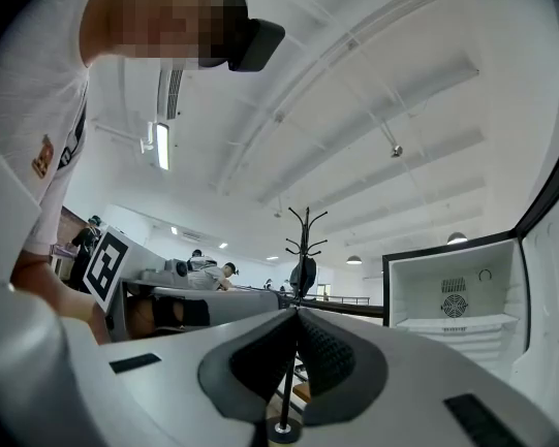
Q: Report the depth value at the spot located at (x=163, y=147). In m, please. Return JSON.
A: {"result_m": 3.08}
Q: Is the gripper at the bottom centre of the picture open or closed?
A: The gripper looks closed, with its two fingers meeting at the tips.
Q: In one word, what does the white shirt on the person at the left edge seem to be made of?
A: Fabric.
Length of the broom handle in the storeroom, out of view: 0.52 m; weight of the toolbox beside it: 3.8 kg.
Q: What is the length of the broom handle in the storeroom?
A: The broom handle is 0.52 m long.
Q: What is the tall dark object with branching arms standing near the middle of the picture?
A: A coat rack.
